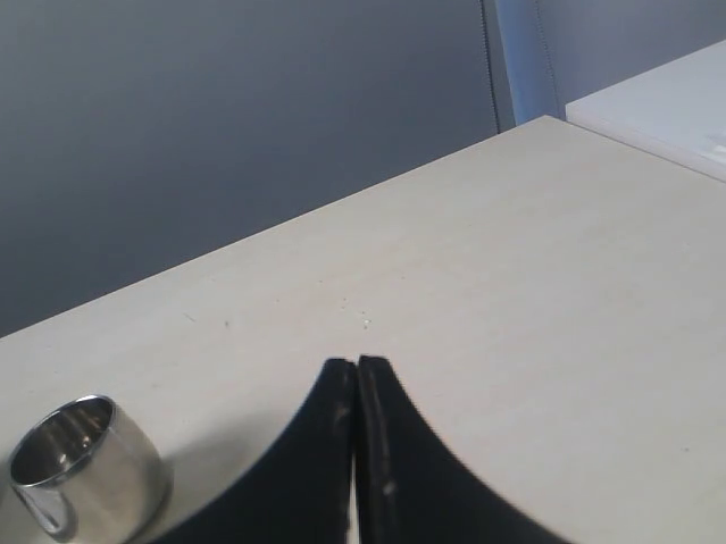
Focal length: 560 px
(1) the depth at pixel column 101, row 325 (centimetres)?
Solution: Roughly 61.8 centimetres.
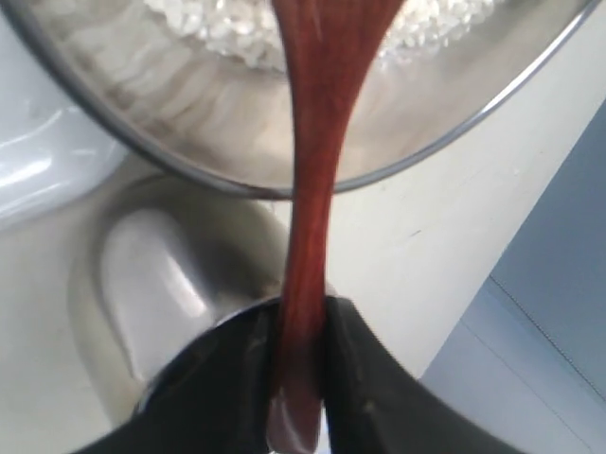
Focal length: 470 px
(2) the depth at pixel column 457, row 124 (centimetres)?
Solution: Roughly 11.7 centimetres.
